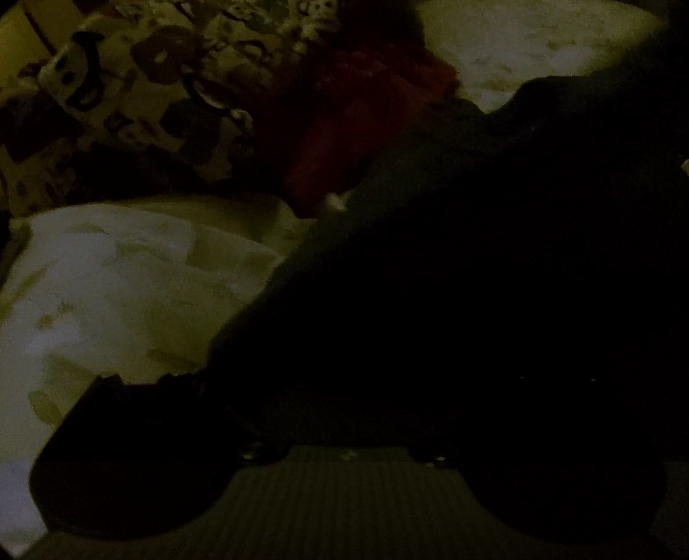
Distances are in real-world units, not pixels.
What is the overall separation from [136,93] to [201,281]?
186 mm

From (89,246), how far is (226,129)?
167mm

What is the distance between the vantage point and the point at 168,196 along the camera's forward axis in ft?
0.848

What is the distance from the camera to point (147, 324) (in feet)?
0.451

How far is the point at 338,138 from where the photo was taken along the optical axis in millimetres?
335

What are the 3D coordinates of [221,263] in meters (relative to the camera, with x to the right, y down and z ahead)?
(-0.086, -0.012, 0.215)

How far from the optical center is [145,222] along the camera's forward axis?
20.6 centimetres

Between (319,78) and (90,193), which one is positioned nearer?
(90,193)

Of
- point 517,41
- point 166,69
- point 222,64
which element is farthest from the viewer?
point 517,41

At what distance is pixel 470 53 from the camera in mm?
425

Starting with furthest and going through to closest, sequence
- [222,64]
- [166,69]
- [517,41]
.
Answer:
[517,41]
[222,64]
[166,69]

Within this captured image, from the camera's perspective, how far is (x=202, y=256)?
211mm

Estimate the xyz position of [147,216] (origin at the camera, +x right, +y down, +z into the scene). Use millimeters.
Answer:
(-154, -50, 215)

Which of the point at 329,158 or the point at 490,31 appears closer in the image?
the point at 329,158

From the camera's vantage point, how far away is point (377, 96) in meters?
0.323

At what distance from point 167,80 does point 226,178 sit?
118mm

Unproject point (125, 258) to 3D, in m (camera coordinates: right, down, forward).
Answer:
(-0.133, -0.013, 0.163)

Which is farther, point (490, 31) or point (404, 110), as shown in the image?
point (490, 31)

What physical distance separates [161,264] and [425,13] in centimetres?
78.3

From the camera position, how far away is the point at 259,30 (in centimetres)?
28.2

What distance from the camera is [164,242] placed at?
199 millimetres

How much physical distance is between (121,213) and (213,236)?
79 mm

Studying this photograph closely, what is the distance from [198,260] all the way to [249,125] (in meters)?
0.168
